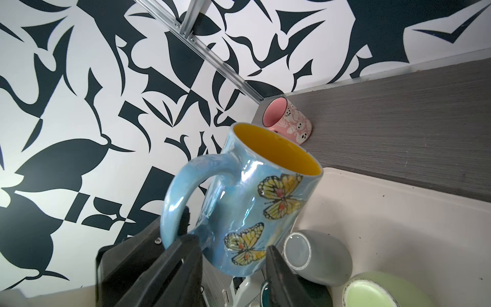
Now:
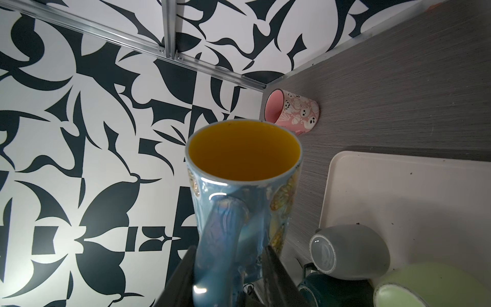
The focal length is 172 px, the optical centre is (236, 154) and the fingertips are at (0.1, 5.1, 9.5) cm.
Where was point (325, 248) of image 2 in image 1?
[302, 243]
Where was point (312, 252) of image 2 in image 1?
[287, 248]
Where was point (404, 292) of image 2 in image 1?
[375, 286]
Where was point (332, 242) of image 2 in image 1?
[309, 241]
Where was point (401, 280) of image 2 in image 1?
[371, 277]
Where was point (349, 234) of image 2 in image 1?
[323, 238]
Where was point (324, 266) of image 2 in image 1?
[297, 261]
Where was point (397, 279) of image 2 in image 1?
[368, 277]
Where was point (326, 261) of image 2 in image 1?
[301, 255]
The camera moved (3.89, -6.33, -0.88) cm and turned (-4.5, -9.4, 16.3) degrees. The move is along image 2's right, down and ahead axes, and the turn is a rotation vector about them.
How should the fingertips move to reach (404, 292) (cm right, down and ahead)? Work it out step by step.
In image 1: (375, 286)
Lens distortion: small
Without the rotation = (375, 286) rotated by (4.5, 9.4, -16.3) degrees = (456, 234)
Disparity in y = 234 - 292 = -58 px
Pixels from centre = 234 - 154 = 80 px
Depth = (focal length × move down - pixels from centre × move ahead) / disparity = (172 × (-6.33) - 80 × (-0.88)) / (-58) = (-1088.76 - (-70.4)) / (-58) = -1018.36 / (-58) = 17.6 cm
Right of the camera ≈ 17.3 cm
Down from the camera ≈ 13.1 cm
From the fingertips = (right, down, depth) - fingertips = (17.3, 13.1, 17.6) - (0.1, 5.1, 9.5) = (17.2, 8.0, 8.1) cm
Between the fingers? no
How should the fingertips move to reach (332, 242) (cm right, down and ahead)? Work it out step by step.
In image 1: (309, 241)
Lens distortion: small
Without the rotation = (309, 241) rotated by (4.5, 9.4, -16.3) degrees = (364, 203)
Disparity in y = 203 - 242 = -39 px
Pixels from centre = 203 - 154 = 49 px
Depth = (focal length × move down - pixels from centre × move ahead) / disparity = (172 × (-6.33) - 49 × (-0.88)) / (-39) = (-1088.76 - (-43.12)) / (-39) = -1045.64 / (-39) = 26.8 cm
Right of the camera ≈ 15.0 cm
Down from the camera ≈ 12.8 cm
From the fingertips = (right, down, depth) - fingertips = (15.0, 12.8, 26.8) - (0.1, 5.1, 9.5) = (14.9, 7.7, 17.3) cm
Between the fingers? no
